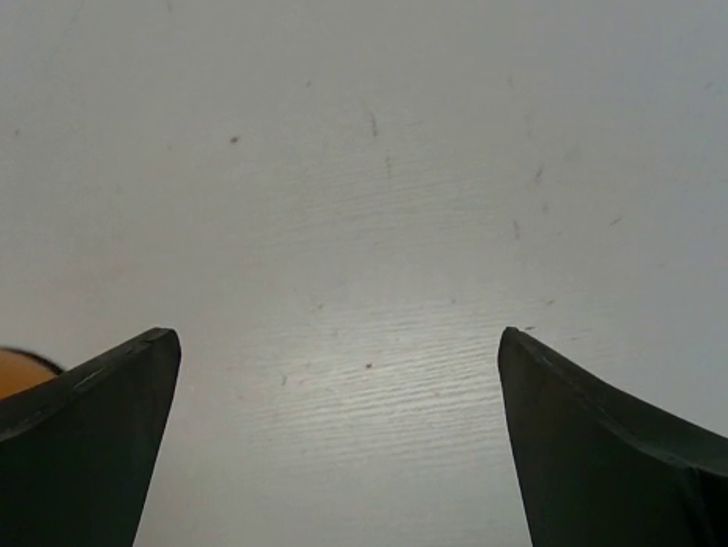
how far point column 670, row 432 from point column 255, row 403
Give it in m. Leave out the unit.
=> 0.350
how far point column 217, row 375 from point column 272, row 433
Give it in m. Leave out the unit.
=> 0.057
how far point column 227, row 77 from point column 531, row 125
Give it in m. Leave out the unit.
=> 0.249
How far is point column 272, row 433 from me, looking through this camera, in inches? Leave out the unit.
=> 15.8
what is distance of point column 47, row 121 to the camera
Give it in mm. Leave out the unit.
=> 529
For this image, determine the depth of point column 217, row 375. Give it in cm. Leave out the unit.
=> 42.3
